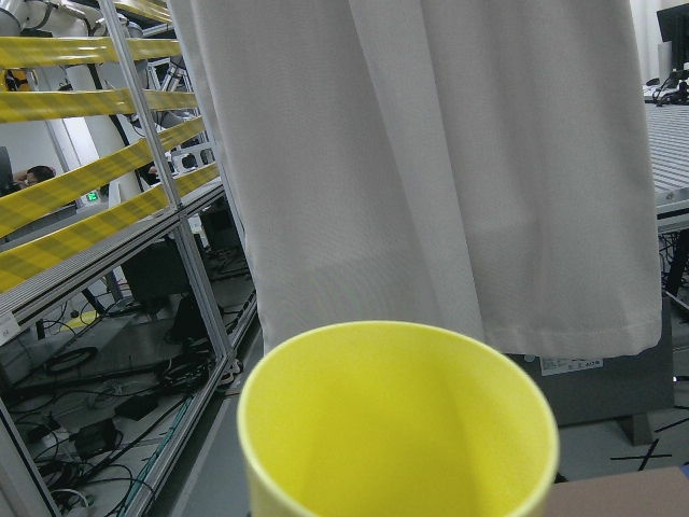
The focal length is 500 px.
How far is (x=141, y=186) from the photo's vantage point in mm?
2034

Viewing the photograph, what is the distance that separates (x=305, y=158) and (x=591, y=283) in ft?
1.67

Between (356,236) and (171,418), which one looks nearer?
(356,236)

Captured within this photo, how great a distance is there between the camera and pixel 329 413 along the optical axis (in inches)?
5.96

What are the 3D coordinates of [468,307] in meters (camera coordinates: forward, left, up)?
(0.790, -0.197, -0.074)

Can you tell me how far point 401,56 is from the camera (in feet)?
2.28

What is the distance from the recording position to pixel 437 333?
142 mm

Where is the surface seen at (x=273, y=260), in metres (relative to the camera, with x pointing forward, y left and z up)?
(0.845, 0.119, 0.001)

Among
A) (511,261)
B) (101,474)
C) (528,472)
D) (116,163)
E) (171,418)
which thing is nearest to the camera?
(528,472)

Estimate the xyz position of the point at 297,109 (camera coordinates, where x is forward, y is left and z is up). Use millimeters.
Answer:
(810, 76, 245)

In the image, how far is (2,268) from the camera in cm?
115.8

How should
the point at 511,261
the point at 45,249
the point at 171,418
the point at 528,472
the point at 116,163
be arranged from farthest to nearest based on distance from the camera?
1. the point at 171,418
2. the point at 116,163
3. the point at 45,249
4. the point at 511,261
5. the point at 528,472

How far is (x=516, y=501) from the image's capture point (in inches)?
4.57

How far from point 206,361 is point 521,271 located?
67.14 inches

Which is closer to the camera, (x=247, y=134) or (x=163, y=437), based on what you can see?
(x=247, y=134)

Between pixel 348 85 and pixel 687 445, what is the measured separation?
3.836 ft

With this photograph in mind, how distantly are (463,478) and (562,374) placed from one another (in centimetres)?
115.1

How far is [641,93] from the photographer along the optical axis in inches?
28.21

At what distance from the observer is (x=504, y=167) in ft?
2.69

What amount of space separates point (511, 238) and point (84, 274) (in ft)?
3.76

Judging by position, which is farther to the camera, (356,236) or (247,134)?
(356,236)

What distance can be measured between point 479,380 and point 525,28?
0.76 metres

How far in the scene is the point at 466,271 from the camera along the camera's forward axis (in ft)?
2.56
